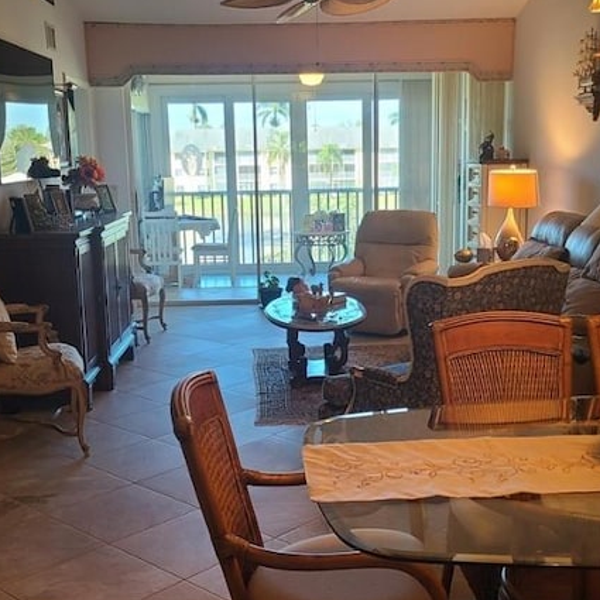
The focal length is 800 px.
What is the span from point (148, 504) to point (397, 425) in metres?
1.60

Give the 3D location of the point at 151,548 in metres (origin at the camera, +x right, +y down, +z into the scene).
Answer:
(-0.56, 0.94, 3.05)

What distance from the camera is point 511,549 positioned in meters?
1.52

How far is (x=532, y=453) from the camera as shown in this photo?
197 cm

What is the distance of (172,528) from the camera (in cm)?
321

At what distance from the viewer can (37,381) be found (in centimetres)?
401

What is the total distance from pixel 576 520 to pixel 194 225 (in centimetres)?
739

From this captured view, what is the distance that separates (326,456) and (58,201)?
3.67 m

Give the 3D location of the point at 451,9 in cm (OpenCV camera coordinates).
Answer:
(133, -256, 712)

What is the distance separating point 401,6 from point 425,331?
181 inches

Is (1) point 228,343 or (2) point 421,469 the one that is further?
(1) point 228,343

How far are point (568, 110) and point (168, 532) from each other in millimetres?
4676

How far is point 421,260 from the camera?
6.76 metres

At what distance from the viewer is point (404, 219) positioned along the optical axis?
689 centimetres

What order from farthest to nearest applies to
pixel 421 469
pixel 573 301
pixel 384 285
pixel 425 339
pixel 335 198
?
pixel 335 198
pixel 384 285
pixel 573 301
pixel 425 339
pixel 421 469

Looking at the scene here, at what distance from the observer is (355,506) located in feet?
5.68

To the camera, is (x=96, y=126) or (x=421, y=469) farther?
(x=96, y=126)

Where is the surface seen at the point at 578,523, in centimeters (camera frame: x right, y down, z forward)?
(56, 45, 161)

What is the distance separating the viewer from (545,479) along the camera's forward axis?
1808 millimetres

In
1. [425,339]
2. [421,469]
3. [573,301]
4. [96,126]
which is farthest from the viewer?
[96,126]

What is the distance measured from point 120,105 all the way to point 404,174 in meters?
3.12

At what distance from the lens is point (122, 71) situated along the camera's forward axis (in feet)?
24.0

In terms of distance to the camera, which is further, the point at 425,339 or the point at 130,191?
the point at 130,191
